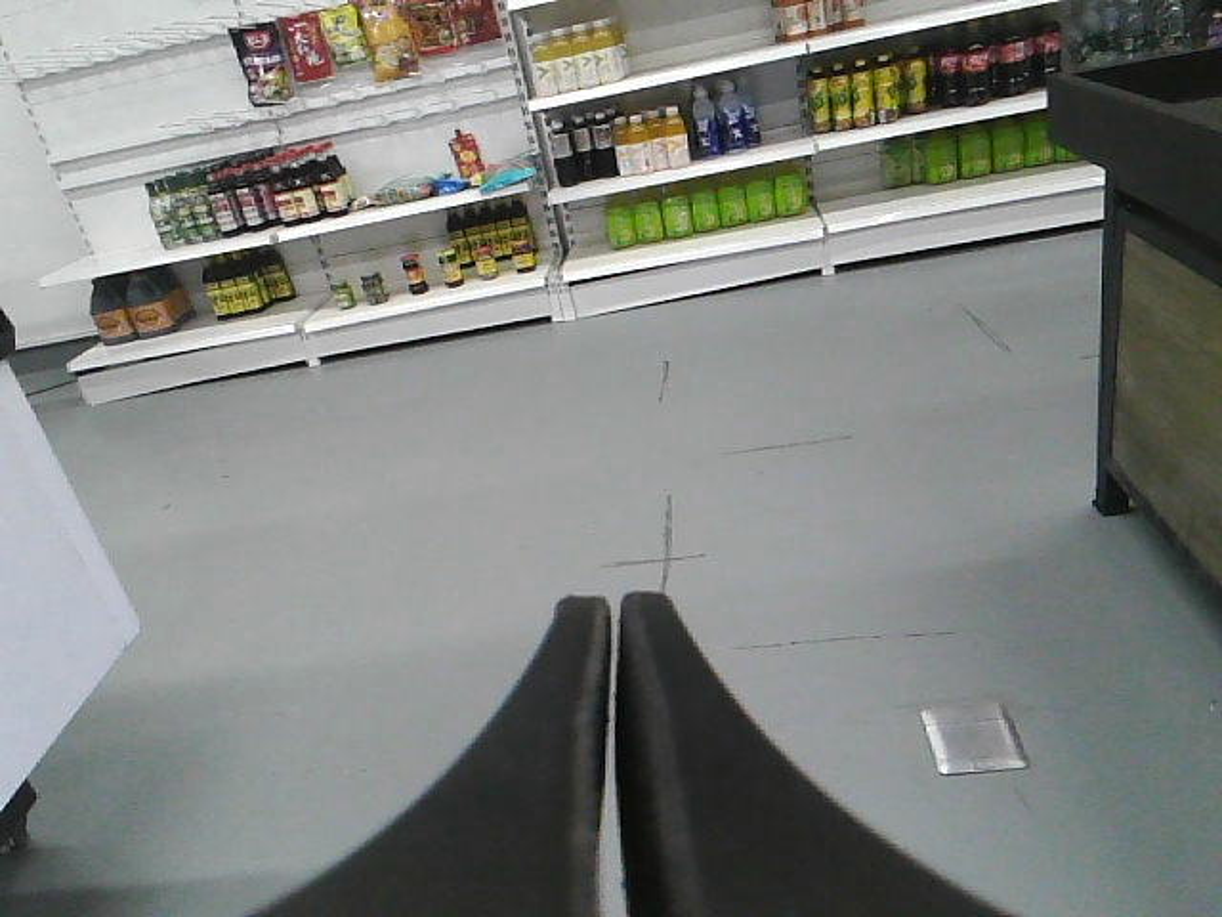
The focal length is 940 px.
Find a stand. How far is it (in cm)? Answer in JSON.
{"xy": [1165, 383], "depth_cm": 137.0}
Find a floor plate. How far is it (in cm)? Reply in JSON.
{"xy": [974, 738], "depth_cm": 129.3}
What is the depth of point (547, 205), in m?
3.469
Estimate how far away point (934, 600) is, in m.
1.562
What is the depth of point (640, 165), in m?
3.127
